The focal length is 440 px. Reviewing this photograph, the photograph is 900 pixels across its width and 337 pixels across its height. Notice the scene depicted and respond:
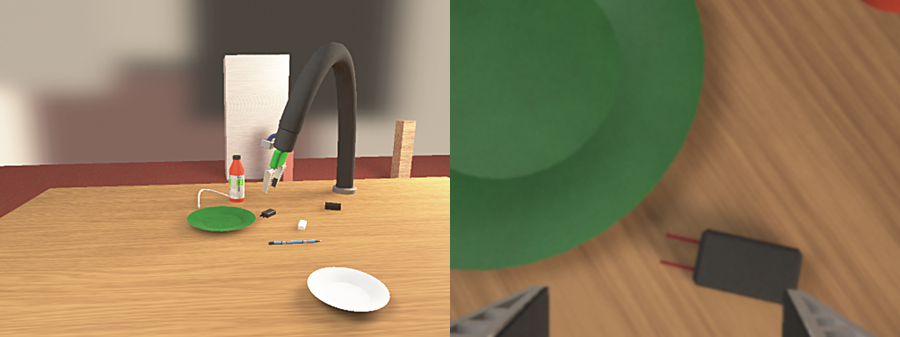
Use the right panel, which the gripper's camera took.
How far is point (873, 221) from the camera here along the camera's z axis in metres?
0.215

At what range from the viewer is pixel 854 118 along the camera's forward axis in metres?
0.227

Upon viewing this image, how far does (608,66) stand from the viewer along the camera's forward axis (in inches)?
9.34

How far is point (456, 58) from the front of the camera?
0.244m

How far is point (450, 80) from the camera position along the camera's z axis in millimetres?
241

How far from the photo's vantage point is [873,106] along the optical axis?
22.8 cm

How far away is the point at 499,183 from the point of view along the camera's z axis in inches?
8.90

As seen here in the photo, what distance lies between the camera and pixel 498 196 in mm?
222

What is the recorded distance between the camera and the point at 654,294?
21.5cm
